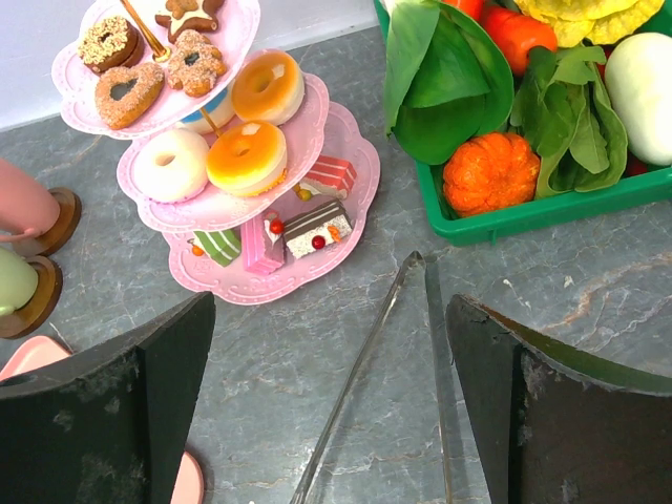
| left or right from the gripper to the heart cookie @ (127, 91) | left |
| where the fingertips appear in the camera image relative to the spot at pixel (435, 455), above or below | above |
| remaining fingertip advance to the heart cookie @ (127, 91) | 17.2 cm |
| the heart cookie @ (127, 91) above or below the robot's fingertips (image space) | above |
